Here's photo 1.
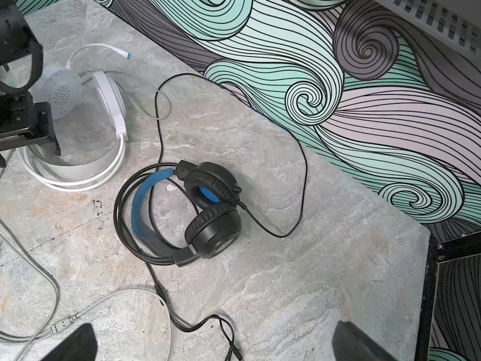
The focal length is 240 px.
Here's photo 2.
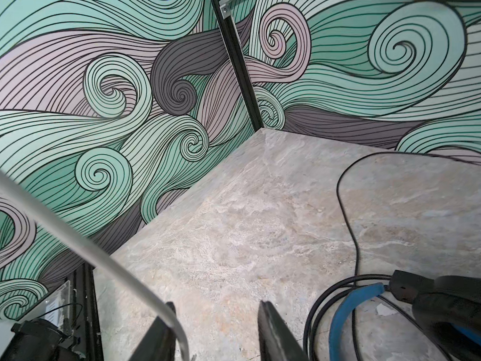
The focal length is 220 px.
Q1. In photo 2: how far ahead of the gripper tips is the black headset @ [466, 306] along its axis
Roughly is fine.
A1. approx. 7 centimeters

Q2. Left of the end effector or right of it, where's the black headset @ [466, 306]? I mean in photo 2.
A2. right

